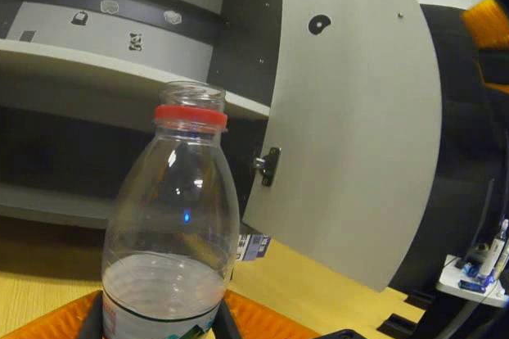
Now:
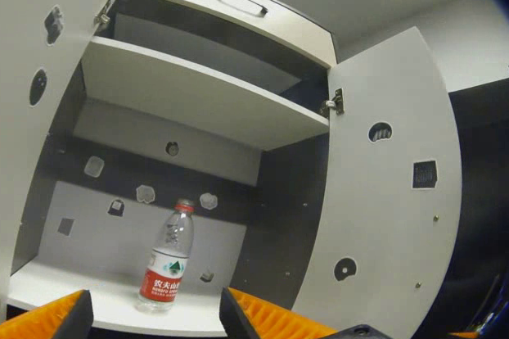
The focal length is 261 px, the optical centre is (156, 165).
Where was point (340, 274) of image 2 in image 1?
[315, 29]
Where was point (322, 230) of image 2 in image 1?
[286, 12]
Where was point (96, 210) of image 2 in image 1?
[59, 23]
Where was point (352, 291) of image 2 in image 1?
[332, 40]
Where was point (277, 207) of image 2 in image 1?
[240, 21]
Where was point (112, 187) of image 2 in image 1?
[77, 4]
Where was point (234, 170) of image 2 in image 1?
out of view
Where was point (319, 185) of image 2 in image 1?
out of view
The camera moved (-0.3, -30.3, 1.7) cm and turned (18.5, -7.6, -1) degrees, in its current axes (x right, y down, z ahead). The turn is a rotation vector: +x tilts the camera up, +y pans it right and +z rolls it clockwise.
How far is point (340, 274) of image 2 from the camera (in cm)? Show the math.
Same point in image 1: (315, 29)
Lens distortion: too large to triangulate
Depth ≈ 28.7 cm
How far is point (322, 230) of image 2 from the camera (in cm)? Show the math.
Same point in image 1: (286, 12)
Lens distortion: too large to triangulate
Depth ≈ 36.7 cm
